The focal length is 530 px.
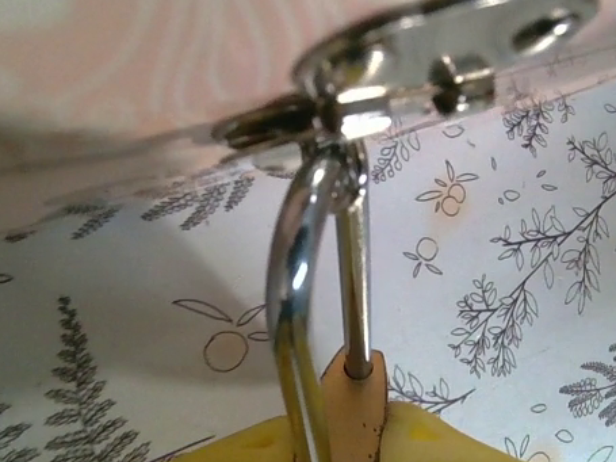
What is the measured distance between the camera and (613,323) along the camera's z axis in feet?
0.48

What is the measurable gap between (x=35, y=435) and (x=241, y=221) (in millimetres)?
52

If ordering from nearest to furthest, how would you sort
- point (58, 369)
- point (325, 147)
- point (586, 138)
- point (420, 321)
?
point (325, 147)
point (58, 369)
point (420, 321)
point (586, 138)

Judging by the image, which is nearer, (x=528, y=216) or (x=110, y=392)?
(x=110, y=392)

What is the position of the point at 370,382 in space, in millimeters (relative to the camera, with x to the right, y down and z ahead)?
(11, 26, 88)

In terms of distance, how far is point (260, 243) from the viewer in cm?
10.8

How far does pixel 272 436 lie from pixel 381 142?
6.9cm

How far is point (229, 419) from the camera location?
10.2 cm

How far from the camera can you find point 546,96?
5.59 inches

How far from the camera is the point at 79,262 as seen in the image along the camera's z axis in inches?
3.73

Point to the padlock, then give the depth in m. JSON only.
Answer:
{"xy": [351, 424], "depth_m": 0.081}

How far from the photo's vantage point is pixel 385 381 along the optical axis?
9.0 centimetres

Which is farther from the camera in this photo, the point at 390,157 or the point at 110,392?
the point at 390,157

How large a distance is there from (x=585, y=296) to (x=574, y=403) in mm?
29

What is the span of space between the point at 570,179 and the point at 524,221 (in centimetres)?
2.2

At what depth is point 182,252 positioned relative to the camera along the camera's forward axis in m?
0.10

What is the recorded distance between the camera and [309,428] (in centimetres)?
7.1

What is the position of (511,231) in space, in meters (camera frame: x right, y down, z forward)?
(0.053, 0.000, 0.134)
